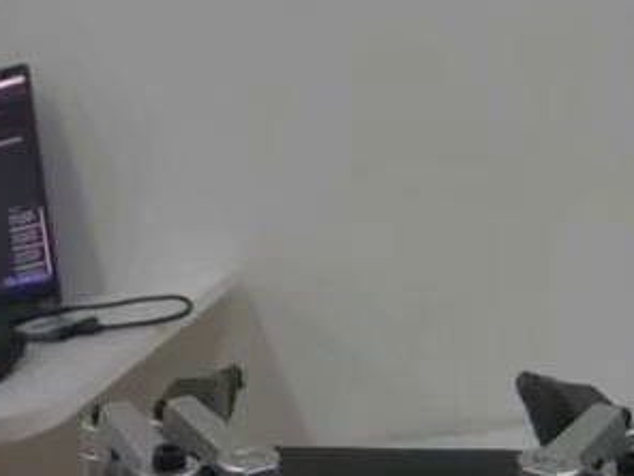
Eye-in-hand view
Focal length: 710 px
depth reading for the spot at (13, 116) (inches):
30
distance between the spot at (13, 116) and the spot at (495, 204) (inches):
20
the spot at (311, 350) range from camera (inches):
30
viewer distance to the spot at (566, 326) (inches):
27
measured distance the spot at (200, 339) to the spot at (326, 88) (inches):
12
